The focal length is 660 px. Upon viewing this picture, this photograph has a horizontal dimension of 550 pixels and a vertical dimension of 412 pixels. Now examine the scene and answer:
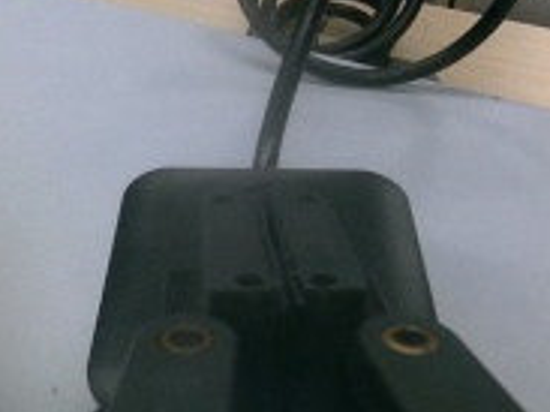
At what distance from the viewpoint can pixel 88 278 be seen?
0.617 ft

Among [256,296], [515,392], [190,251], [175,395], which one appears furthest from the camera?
[515,392]

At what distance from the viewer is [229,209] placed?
0.355 feet

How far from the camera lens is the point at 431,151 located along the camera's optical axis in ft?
0.779

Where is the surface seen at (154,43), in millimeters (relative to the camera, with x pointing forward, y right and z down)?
(282, -53, -71)

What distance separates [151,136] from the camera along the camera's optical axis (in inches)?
9.32

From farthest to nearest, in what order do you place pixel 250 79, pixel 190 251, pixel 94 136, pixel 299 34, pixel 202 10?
pixel 202 10 > pixel 250 79 > pixel 94 136 > pixel 299 34 > pixel 190 251

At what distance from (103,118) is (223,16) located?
123mm

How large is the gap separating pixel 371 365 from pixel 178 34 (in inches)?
9.60

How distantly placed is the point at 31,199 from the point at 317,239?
0.477ft

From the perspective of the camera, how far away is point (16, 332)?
17.4cm

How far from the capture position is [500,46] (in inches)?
12.91

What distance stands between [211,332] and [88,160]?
167 mm

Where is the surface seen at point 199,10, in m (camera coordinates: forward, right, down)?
(0.344, -0.041, -0.104)

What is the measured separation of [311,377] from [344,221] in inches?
1.40

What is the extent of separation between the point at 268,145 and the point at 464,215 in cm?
7.0

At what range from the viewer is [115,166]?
224 mm

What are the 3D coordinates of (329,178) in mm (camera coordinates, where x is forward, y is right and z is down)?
(127, 10, -5)

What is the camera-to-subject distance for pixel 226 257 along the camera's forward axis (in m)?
0.090

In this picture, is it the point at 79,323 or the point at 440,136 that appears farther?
the point at 440,136

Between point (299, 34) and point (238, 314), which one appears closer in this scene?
point (238, 314)

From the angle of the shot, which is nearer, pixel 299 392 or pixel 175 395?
pixel 175 395

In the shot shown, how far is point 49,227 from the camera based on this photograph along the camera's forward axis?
7.94 inches
